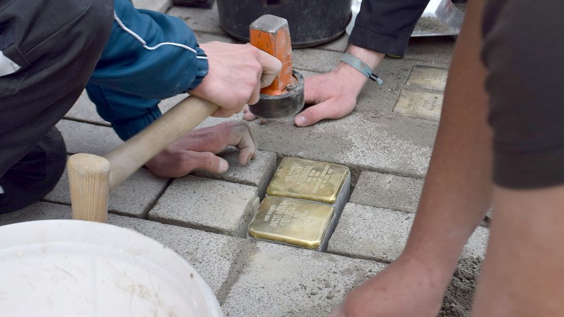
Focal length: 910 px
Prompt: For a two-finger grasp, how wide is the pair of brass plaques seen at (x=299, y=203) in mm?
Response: 88

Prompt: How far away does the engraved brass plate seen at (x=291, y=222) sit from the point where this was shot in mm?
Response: 1081

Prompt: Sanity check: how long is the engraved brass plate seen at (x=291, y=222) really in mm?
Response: 93

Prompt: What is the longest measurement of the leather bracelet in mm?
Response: 73

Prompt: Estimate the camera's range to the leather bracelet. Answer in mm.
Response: 1326

